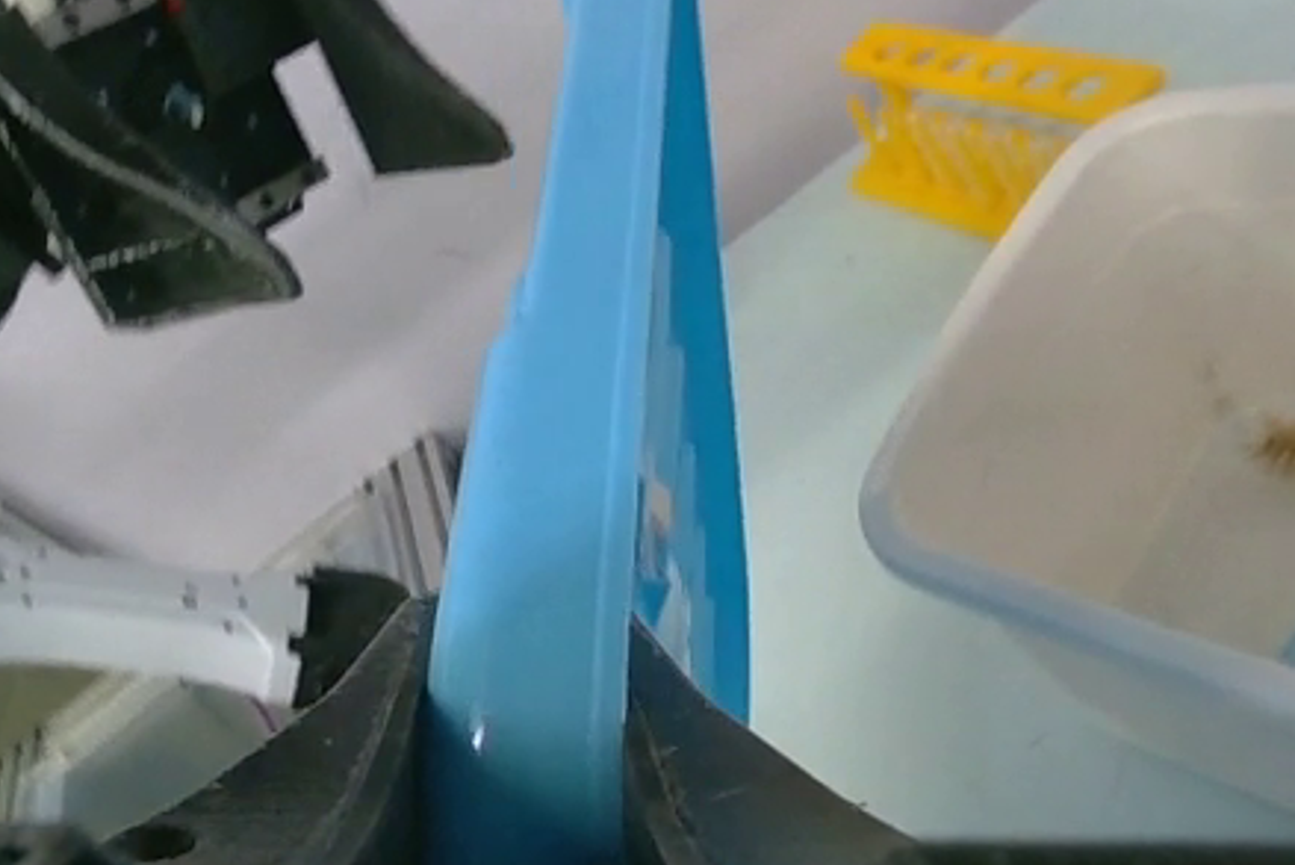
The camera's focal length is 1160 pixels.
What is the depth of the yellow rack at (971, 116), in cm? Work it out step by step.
True size ≈ 11.4 cm
Opposite edges: (976, 232), (1007, 43)
Apparent size = sqrt((1007 - 976)^2 + (232 - 43)^2) = 192 px
Distance from the camera = focal length * true size / apparent size = 1160 * 11.4 / 192 = 68.9 cm
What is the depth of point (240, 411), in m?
0.95
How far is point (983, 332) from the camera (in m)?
0.46
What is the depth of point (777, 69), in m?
0.87
